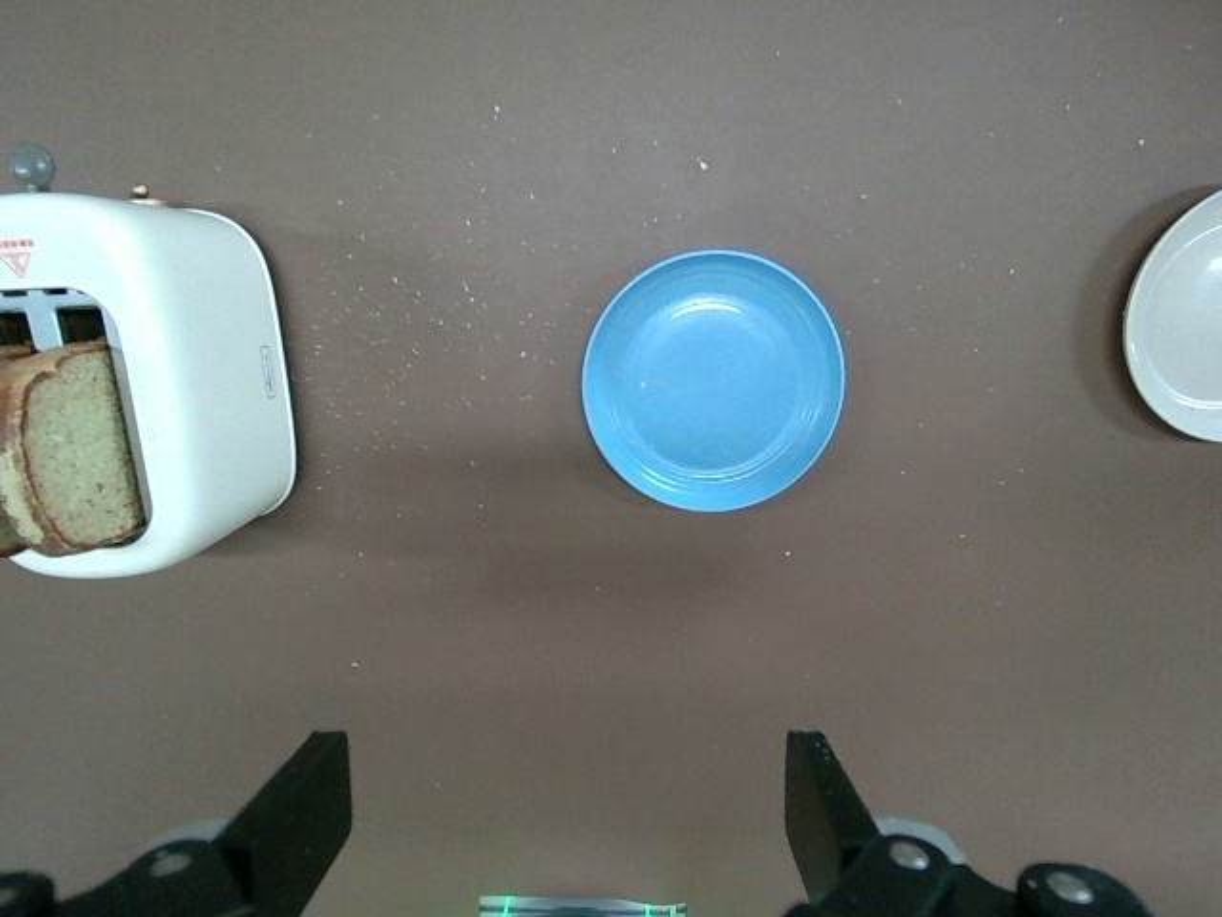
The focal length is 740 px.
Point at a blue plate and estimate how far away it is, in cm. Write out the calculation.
Pixel: (715, 377)
Edge pixels: (581, 382), (846, 382)
Span in pixels = 846 - 581 = 265 px
Physical span: about 20.0 cm
Depth = focal length * physical span / span in pixels = 740 * 20.0 / 265 = 55.8 cm
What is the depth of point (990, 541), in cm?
61.7
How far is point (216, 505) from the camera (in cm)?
46.6
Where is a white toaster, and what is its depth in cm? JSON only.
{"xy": [201, 381], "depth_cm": 44.6}
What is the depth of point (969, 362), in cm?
58.1
